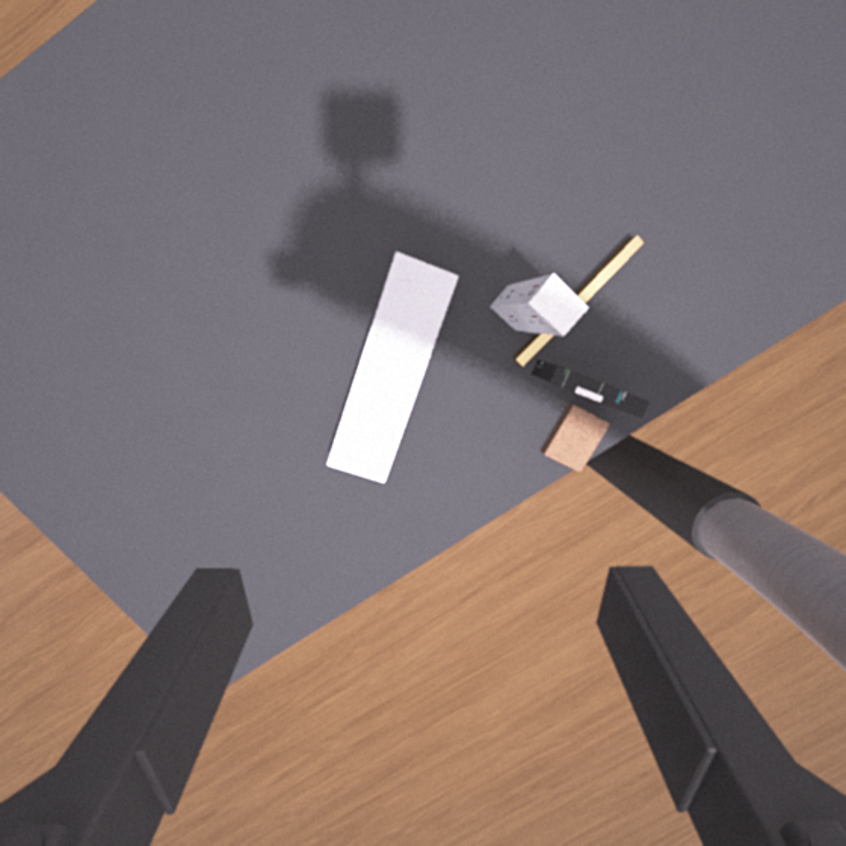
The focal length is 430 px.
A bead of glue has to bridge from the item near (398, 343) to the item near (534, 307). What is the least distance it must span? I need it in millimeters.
46 mm
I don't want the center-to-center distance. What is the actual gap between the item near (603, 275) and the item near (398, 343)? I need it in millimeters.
88 mm
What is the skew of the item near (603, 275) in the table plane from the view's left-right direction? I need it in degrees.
47°
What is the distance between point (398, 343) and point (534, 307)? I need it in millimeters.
147 mm
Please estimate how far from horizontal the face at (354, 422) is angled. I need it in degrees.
0°
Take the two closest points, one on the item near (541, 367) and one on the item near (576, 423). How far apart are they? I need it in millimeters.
13 mm
